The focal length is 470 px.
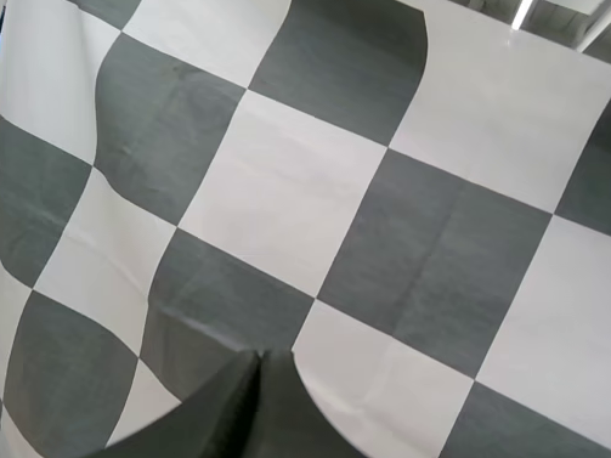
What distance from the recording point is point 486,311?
1.224ft

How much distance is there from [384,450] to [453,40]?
1.154 feet

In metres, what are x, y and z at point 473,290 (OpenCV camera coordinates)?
(0.137, 0.051, 0.379)

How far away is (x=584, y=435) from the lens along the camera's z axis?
0.34 metres

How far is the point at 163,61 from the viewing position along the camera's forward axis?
45.2 centimetres

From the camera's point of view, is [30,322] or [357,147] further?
[30,322]

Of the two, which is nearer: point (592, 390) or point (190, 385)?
point (592, 390)

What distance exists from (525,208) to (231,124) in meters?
0.27

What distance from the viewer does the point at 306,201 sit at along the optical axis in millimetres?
415

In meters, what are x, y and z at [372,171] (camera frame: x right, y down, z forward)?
(0.058, -0.049, 0.407)

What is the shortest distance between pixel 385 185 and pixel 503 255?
0.371 feet

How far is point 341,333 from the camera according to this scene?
0.40 meters

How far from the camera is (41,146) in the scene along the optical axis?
19.79 inches

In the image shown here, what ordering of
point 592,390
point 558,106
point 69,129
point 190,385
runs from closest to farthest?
1. point 592,390
2. point 558,106
3. point 190,385
4. point 69,129

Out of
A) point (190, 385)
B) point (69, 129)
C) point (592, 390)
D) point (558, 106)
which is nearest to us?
point (592, 390)

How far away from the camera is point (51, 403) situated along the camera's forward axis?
1.653ft

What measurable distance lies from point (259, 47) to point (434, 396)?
13.31 inches

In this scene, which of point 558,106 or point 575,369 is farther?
point 558,106

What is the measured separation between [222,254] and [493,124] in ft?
0.86

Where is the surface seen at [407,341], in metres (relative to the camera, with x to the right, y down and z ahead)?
(0.084, 0.093, 0.381)

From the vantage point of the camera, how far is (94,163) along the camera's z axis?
1.564 ft

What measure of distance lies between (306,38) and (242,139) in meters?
0.11

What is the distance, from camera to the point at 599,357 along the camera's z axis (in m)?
0.35
